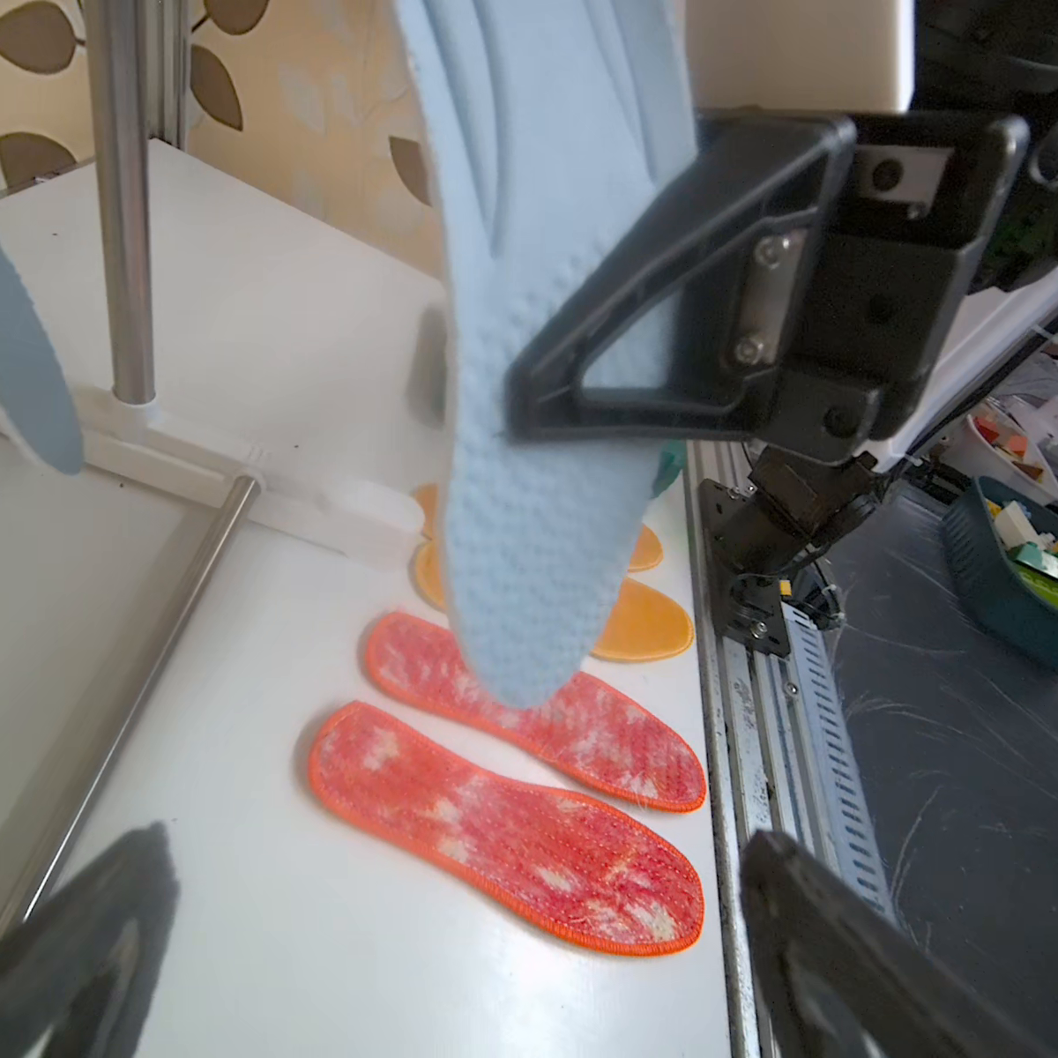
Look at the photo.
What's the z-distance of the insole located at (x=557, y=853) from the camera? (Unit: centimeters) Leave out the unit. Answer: 33.2
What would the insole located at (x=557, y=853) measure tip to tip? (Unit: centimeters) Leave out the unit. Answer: 23.8
